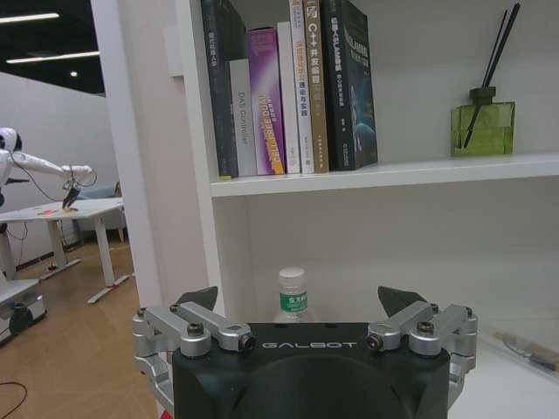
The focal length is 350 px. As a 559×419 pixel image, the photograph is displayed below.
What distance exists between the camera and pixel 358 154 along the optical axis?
19.96 inches

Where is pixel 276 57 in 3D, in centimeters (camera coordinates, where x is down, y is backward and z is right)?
(-21.9, -47.7, -0.7)

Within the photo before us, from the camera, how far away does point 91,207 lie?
10.296 feet

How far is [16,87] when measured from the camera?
12.509ft

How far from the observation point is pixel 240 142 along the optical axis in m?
0.52

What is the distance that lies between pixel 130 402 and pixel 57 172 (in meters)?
1.51

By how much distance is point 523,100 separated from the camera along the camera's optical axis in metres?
0.62

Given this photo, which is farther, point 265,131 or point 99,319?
point 99,319

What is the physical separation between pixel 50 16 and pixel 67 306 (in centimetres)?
368.8

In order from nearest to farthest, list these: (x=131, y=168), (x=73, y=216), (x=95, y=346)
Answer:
(x=131, y=168)
(x=95, y=346)
(x=73, y=216)

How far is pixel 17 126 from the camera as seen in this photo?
338.1 cm

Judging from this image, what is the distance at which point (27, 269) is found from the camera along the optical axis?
12.453 ft

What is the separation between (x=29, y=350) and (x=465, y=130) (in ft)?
8.74

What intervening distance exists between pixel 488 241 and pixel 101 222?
270.5cm

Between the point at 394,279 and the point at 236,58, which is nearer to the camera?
the point at 236,58

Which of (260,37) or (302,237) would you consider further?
(302,237)

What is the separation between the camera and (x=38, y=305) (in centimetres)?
255.3

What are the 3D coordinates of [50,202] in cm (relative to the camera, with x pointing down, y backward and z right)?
(-14.8, -406.0, -275.0)

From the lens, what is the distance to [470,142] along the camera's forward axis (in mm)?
609

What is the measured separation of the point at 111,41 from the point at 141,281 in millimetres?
463

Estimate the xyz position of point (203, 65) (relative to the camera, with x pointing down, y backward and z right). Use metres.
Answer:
(-0.197, -0.454, -0.104)

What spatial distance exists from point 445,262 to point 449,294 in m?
0.07

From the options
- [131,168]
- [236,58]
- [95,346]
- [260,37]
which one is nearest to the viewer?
[260,37]
